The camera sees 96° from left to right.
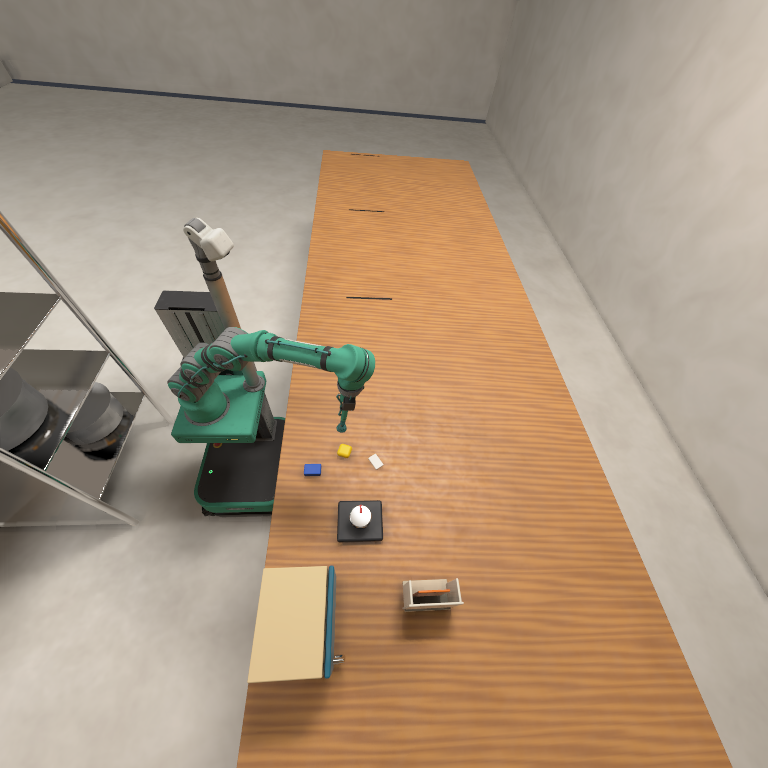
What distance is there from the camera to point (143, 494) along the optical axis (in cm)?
203.1

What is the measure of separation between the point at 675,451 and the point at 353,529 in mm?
2639

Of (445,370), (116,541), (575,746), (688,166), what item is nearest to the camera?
(575,746)

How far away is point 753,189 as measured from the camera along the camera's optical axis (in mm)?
2077

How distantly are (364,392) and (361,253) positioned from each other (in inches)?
39.67

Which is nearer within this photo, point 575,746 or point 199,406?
point 575,746

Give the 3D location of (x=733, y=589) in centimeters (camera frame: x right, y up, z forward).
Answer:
(203.7, -119.8, 199.5)

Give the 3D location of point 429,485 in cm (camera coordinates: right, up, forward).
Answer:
(16.6, -37.0, 124.9)

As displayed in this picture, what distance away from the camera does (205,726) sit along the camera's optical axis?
1.493 meters

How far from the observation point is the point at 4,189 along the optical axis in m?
3.770

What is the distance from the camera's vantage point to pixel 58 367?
1.642 m

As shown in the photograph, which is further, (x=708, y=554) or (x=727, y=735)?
(x=708, y=554)

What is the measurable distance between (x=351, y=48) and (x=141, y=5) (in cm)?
311.2

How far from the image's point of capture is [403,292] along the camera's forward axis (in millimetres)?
1872

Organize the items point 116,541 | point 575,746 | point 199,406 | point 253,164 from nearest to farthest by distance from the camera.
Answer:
point 575,746
point 199,406
point 116,541
point 253,164

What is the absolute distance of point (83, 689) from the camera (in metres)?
1.528

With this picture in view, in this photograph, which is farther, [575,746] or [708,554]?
[708,554]

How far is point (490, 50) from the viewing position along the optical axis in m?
5.650

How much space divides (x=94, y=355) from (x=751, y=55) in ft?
13.628

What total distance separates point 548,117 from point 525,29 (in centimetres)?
183.4

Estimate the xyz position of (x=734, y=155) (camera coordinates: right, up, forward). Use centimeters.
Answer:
(223.5, 145.7, 218.3)

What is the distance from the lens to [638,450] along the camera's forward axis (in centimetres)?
249.1

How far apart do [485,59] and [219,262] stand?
589.6cm
